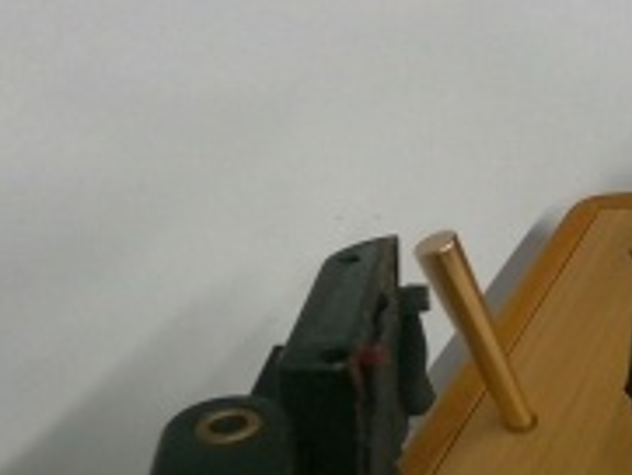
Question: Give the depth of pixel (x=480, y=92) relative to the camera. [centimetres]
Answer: Somewhere near 24 centimetres.

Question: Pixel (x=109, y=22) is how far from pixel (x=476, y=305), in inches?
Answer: Roughly 5 inches.

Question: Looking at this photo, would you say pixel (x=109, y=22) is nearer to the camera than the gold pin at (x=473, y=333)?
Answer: no

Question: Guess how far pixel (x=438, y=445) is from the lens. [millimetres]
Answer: Roughly 143 millimetres from the viewpoint.

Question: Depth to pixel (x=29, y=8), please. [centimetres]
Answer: The camera is 20 centimetres from pixel (x=29, y=8).

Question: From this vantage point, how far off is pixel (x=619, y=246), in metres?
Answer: Depth: 0.18 metres.

